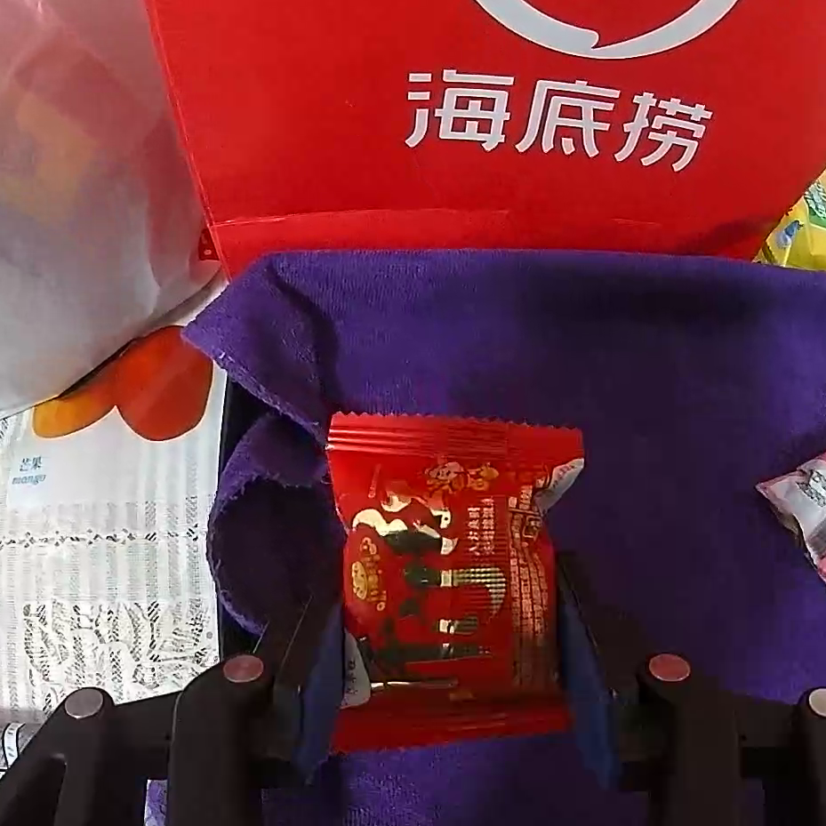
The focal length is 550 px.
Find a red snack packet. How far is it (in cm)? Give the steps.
Position in the image: (450, 564)
Endpoints: (343, 582), (554, 582)
Span in pixels = 554 - 343 = 211 px
Actual span ≈ 3.9 cm
Distance = focal length × actual span / span in pixels = 550 × 3.9 / 211 = 10.2 cm
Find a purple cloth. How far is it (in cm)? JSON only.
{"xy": [701, 375], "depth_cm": 20.5}
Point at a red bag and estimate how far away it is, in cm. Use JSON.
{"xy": [460, 27], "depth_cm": 11.1}
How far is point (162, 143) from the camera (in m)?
0.163
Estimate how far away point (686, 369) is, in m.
0.205
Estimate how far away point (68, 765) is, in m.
0.049
